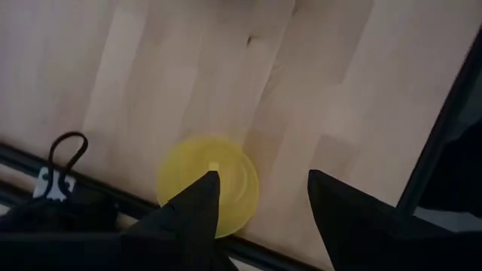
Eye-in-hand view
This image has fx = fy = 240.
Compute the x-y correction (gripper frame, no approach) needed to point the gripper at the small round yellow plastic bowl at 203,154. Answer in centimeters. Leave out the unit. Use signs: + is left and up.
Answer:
[6.1, -7.2]
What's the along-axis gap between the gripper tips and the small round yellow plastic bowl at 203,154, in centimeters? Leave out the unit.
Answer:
19.1
